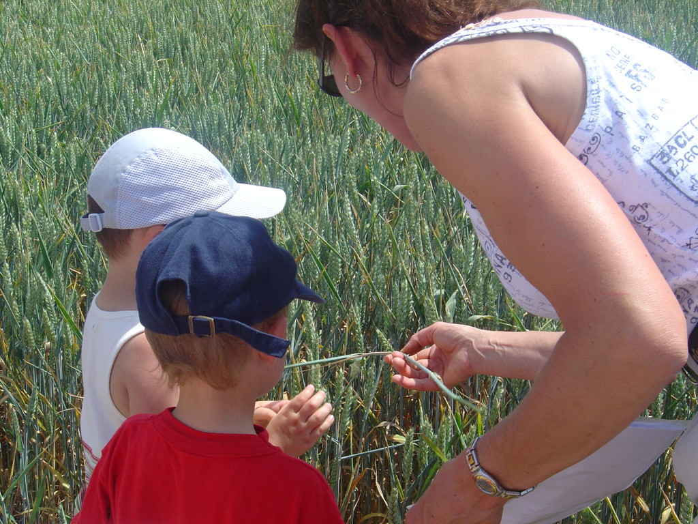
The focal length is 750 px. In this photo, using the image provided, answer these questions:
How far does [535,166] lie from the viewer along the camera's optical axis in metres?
0.71

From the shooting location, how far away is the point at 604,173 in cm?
80

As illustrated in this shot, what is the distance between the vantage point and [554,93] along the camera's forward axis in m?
0.77

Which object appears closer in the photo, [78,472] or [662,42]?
[78,472]

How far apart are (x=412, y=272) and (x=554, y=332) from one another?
547 millimetres

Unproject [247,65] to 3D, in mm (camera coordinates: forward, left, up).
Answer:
(3477, 468, 907)

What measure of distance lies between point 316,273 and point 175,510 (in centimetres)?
72

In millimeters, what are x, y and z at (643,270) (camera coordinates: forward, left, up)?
(688, -270, -8)

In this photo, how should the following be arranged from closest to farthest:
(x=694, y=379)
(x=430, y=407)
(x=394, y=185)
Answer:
1. (x=694, y=379)
2. (x=430, y=407)
3. (x=394, y=185)

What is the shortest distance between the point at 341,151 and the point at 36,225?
87cm

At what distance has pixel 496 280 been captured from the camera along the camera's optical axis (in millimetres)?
1523

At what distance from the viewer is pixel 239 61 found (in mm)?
3588

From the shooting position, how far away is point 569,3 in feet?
16.5

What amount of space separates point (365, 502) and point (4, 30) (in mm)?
3877

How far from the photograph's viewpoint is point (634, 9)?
16.2 feet

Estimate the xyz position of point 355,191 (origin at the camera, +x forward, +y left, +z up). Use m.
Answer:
(1.88, -0.02, 0.18)

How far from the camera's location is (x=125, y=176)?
3.92 ft

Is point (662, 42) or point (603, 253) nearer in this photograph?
point (603, 253)

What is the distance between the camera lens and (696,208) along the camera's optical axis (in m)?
0.79

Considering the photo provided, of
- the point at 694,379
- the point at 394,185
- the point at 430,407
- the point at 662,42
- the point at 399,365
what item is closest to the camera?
the point at 694,379

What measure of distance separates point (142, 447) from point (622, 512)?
0.84 meters

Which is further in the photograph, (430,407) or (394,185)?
(394,185)

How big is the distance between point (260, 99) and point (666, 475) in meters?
2.08
